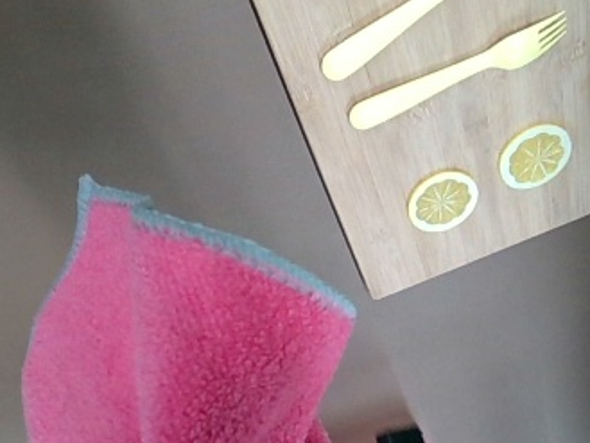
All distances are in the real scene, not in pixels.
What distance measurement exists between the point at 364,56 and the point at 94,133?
0.653 feet

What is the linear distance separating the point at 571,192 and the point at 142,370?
0.554 m

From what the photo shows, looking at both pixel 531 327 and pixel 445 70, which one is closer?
pixel 445 70

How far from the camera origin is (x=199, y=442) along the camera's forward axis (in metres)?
0.155

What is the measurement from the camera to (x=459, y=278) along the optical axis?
2.245 feet

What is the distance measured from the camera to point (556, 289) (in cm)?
72.4

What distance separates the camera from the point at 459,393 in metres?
0.808

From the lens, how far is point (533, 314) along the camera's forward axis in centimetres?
74.2

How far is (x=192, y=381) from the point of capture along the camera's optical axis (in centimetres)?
16.0

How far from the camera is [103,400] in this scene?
17.6 centimetres

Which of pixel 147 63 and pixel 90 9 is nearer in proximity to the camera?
pixel 90 9

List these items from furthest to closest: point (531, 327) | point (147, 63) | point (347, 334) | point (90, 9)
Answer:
point (531, 327) → point (147, 63) → point (90, 9) → point (347, 334)

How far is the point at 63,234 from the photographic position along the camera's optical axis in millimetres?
548

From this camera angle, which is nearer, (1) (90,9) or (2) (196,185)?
(1) (90,9)

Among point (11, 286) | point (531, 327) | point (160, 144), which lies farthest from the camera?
point (531, 327)

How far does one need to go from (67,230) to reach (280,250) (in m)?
0.182

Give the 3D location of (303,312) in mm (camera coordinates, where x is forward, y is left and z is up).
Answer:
(168, -2, -22)

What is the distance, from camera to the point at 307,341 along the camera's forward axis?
167 millimetres

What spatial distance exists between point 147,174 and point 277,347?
38.9 cm

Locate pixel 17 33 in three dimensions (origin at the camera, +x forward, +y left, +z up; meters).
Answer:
(0.446, 0.178, 0.120)

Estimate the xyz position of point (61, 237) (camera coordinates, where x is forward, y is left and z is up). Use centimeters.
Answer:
(54.9, 18.8, -1.3)

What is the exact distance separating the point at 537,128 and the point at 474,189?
0.067m

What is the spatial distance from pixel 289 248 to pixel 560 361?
389 mm
